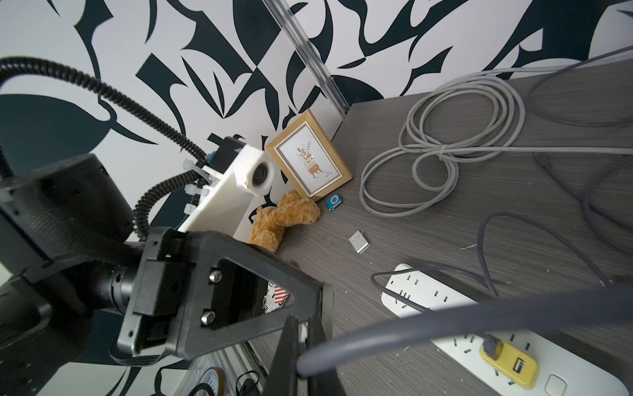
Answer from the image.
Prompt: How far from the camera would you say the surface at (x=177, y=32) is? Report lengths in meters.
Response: 0.474

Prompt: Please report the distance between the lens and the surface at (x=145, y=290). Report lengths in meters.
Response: 0.121

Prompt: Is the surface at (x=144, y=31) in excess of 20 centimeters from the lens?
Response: Yes.

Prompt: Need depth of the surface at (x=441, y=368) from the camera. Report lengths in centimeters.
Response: 29.8

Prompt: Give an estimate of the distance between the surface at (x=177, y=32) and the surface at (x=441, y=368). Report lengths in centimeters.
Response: 73.3

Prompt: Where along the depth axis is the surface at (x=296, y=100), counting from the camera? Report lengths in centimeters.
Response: 68.5

